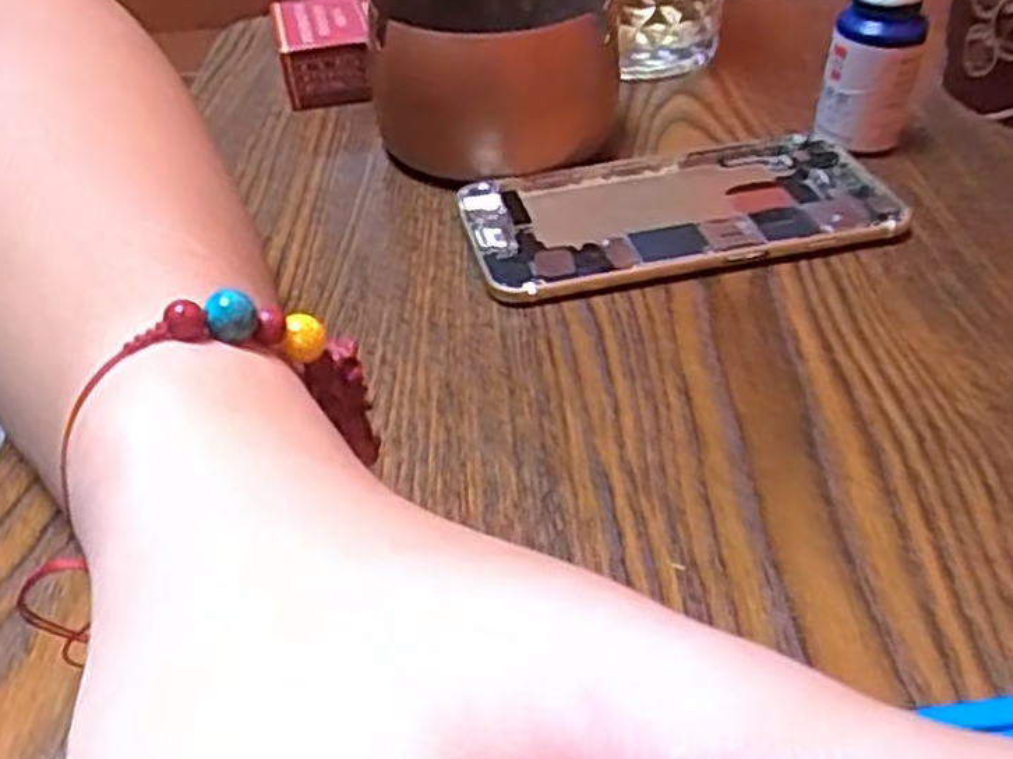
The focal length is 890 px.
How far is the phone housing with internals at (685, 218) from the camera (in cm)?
28.7
